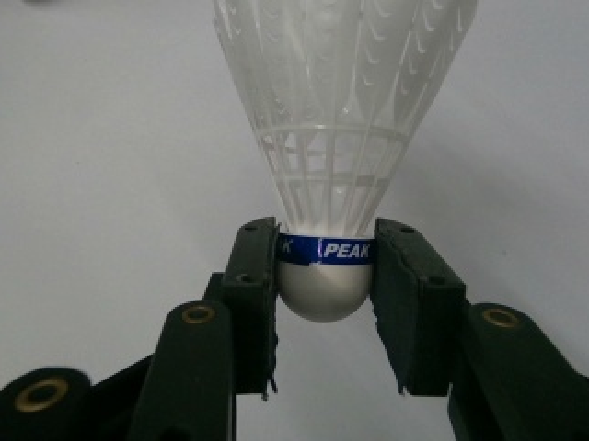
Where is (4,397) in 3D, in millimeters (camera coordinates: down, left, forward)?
(24, 39, 53)

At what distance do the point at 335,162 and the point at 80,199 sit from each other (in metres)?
0.191

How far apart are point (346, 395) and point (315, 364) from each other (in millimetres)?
18

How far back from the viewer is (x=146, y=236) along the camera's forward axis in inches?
7.99

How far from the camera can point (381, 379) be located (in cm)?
16.6

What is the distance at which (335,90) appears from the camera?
67 millimetres

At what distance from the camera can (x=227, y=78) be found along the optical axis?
0.228 m

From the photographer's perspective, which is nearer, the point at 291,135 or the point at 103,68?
the point at 291,135

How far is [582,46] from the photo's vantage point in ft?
0.664

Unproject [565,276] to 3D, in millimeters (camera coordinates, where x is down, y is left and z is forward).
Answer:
(23, -113, 168)

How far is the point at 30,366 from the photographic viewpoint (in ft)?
0.622

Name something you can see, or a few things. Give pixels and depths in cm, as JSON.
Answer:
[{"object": "white plastic shuttlecock", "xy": [337, 120], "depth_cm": 6.9}]

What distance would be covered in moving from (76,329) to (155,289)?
4.4cm

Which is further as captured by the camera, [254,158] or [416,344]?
[254,158]

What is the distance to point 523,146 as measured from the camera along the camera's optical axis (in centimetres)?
18.9

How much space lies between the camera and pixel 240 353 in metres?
0.071

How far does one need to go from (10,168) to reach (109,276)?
10.0cm

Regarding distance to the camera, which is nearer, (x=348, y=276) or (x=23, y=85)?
(x=348, y=276)
